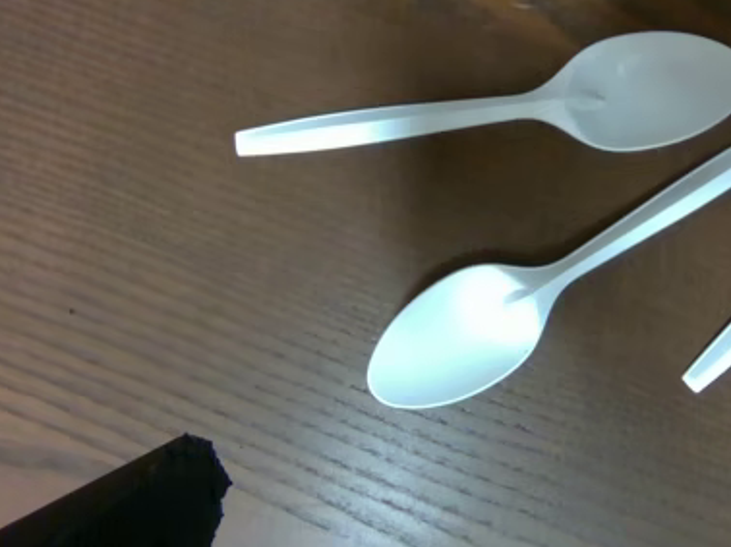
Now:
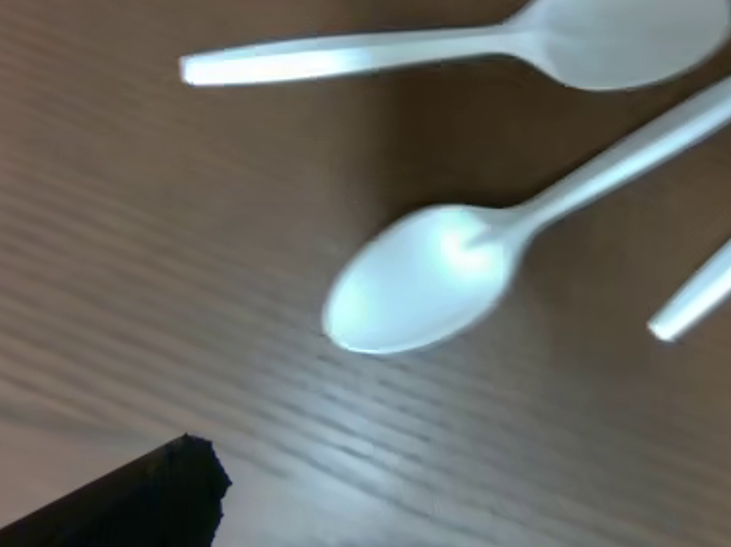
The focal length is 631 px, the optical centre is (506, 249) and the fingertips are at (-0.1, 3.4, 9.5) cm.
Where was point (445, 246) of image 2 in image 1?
[481, 304]
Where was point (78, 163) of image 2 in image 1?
[136, 230]
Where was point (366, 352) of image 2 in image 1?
[407, 408]
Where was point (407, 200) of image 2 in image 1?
[443, 259]
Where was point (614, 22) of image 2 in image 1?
[638, 86]
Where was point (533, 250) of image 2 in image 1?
[565, 305]
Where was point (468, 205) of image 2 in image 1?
[503, 264]
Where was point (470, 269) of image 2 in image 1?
[506, 326]
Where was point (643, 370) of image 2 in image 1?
[675, 421]
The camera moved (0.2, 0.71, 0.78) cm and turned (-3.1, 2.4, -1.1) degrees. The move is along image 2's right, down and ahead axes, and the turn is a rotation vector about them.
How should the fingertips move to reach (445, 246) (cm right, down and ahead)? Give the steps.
In image 1: (481, 304)
Lens distortion: small
Without the rotation = (481, 304) rotated by (3.1, -2.4, 1.1) degrees = (454, 269)
Shift in y = 269 − 246 = 23 px
Pixels from centre = 269 − 249 = 20 px
Depth = (focal length × move down − pixels from centre × move ahead) / shift = (631 × 0.71 − 20 × 0.78) / 23 = (448.01 − 15.6) / 23 = 432.41 / 23 = 18.8 cm
Right of the camera = (x − centre x) × depth / focal length = (445 − 506) × 18.8 / 631 = -1.8 cm
Down from the camera = (y − centre y) × depth / focal length = (246 − 249) × 18.8 / 631 = -0.1 cm
Offset = (right, down, depth) − fingertips = (-1.8, -0.1, 18.8) − (-0.1, 3.4, 9.5) = (-1.7, -3.5, 9.3) cm
If I closed now, would that point be between the fingertips? no
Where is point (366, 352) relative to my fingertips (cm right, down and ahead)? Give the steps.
In image 1: (407, 408)
Lens distortion: small
Without the rotation = (407, 408) rotated by (3.1, -2.4, 1.1) degrees = (378, 371)
Shift in y = 371 − 352 = 19 px
Pixels from centre = 371 − 249 = 122 px
Depth = (focal length × move down − pixels from centre × move ahead) / shift = (631 × 0.71 − 122 × 0.78) / 19 = (448.01 − 95.16) / 19 = 352.85 / 19 = 18.6 cm
Right of the camera = (x − centre x) × depth / focal length = (366 − 506) × 18.6 / 631 = -4.1 cm
Down from the camera = (y − centre y) × depth / focal length = (352 − 249) × 18.6 / 631 = 3.0 cm
Offset = (right, down, depth) − fingertips = (-4.1, 3.0, 18.6) − (-0.1, 3.4, 9.5) = (-4.0, -0.4, 9.1) cm
If I closed now, would that point be between the fingertips? no
